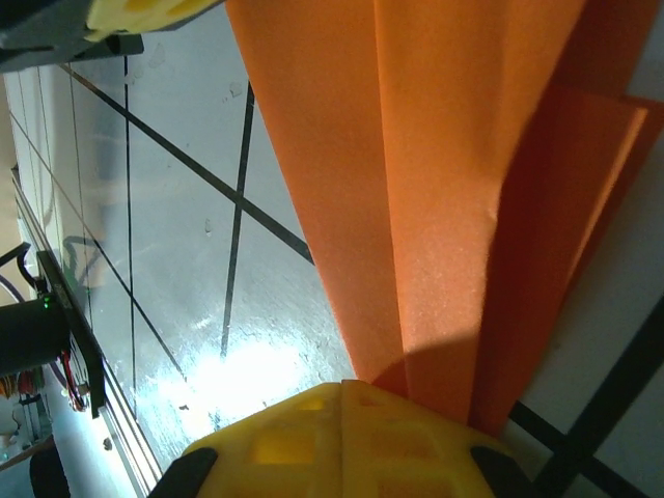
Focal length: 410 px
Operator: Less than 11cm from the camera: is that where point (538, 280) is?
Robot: yes
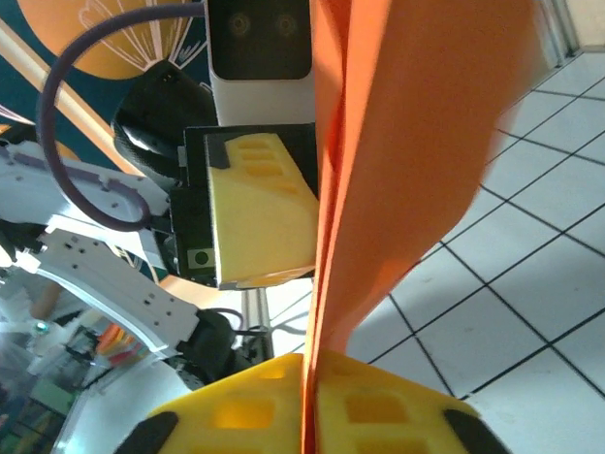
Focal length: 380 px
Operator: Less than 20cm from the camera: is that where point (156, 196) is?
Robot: no
